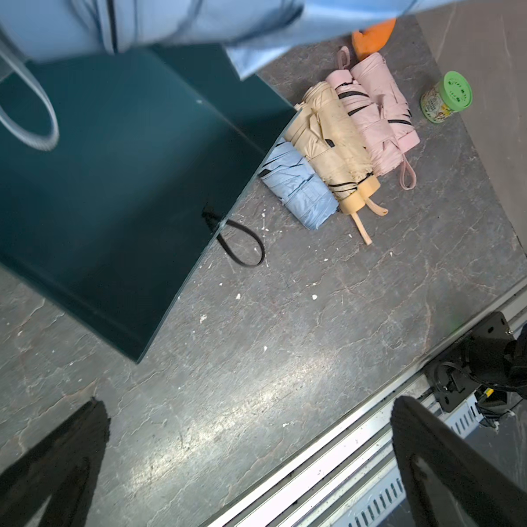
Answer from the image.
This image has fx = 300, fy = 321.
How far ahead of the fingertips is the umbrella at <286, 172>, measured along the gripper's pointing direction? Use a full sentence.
For the fingertips to be even with the umbrella at <286, 172>, the arm must advance 33.8 cm.
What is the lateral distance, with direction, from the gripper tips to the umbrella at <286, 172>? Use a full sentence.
The side-to-side move that centers the gripper on the umbrella at <286, 172> is 5.1 cm right.
